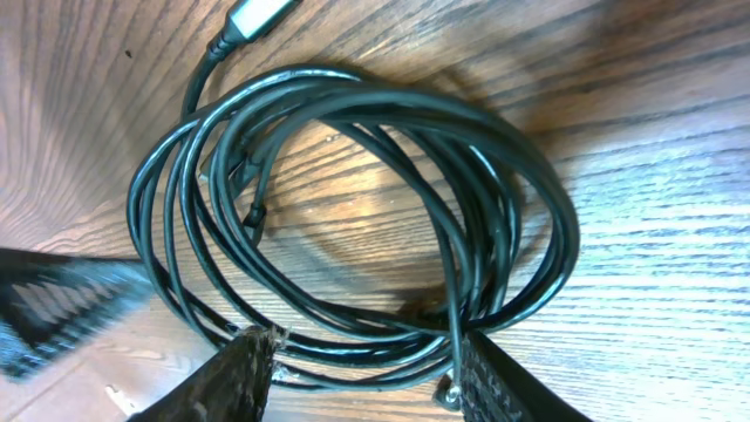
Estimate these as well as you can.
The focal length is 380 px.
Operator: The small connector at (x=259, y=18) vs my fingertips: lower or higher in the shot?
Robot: In the shot, the small connector at (x=259, y=18) appears higher than the fingertips.
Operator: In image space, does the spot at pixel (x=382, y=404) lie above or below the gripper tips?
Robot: In the photo, the spot at pixel (x=382, y=404) is below the gripper tips.
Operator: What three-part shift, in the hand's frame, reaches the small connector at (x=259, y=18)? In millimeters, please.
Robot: Head 35 mm to the left, 76 mm up and 59 mm forward.
